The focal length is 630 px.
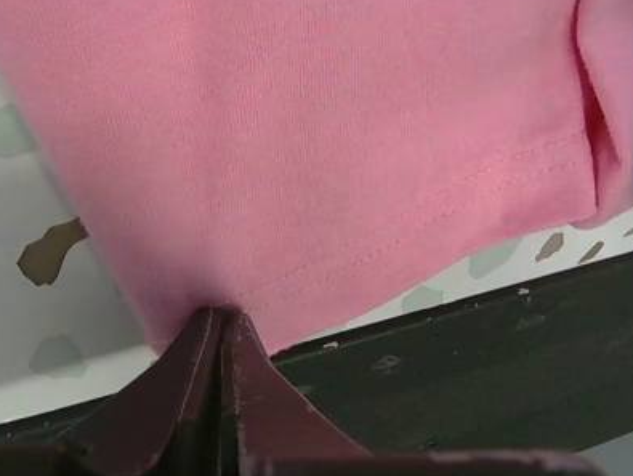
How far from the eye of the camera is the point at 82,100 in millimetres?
104

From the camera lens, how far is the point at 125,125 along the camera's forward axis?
0.357ft

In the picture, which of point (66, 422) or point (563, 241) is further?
point (563, 241)

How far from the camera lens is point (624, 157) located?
0.155 meters

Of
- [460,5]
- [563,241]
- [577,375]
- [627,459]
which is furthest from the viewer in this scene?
[627,459]

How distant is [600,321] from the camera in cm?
23.1

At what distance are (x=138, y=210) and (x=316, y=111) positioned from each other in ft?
0.131

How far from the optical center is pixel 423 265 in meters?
0.158

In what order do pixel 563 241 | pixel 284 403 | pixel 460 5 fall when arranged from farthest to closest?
pixel 563 241 > pixel 460 5 > pixel 284 403

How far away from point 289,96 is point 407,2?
0.091 feet

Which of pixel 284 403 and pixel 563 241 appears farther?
pixel 563 241

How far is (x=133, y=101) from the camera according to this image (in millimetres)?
107

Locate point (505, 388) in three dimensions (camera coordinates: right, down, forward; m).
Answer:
(0.066, 0.053, 0.229)

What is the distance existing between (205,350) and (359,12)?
0.220ft

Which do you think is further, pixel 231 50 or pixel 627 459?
pixel 627 459

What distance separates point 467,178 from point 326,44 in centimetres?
5.4

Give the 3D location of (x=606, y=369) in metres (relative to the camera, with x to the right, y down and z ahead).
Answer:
(0.111, 0.050, 0.252)

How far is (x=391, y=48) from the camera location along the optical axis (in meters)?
0.121

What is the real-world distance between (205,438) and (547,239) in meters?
0.142

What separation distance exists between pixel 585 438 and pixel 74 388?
22.4cm

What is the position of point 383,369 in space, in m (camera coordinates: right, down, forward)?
(0.020, 0.040, 0.193)

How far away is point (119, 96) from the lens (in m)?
0.105

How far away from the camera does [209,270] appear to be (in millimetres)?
135
